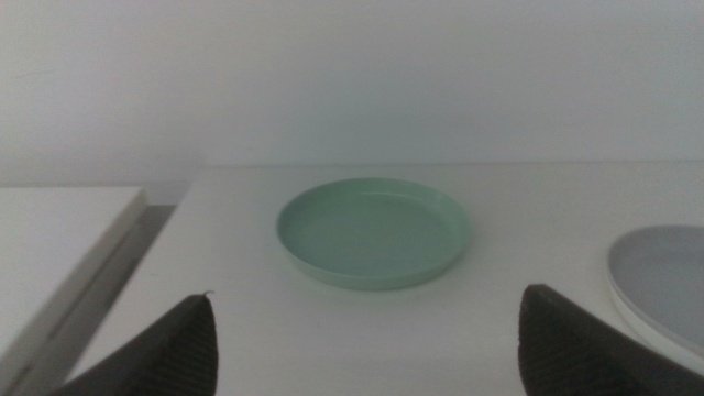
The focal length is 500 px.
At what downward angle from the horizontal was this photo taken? Around 28 deg.
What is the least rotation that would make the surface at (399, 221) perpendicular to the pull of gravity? Around 1 deg.
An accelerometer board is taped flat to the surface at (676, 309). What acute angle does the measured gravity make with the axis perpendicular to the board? Around 1 deg.
